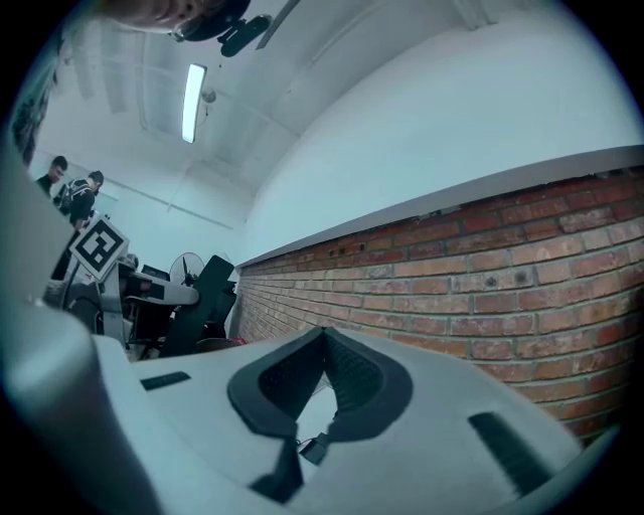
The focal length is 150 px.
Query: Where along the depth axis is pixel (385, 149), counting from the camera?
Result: 0.504m
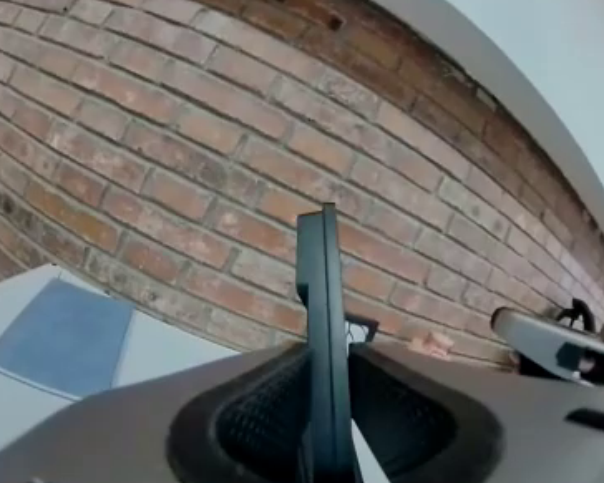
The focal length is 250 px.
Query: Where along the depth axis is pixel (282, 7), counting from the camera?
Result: 0.337m
